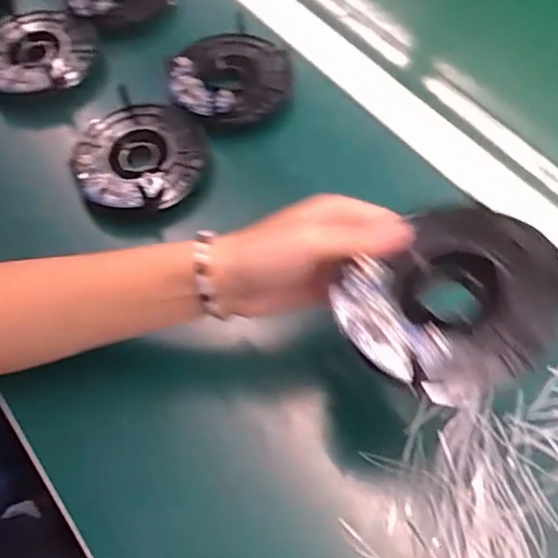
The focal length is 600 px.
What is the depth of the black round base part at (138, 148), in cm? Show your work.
Opposite edges: (71, 151), (208, 151)
True size ≈ 10.4 cm
Size in the image = 208 − 71 = 137 px
Depth = focal length × true size ÷ size in the image = 600 × 10.4 ÷ 137 = 45.5 cm
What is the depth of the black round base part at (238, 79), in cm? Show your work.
Opposite edges: (169, 79), (292, 79)
True size ≈ 10.1 cm
Size in the image = 292 − 169 = 123 px
Depth = focal length × true size ÷ size in the image = 600 × 10.1 ÷ 123 = 49.3 cm
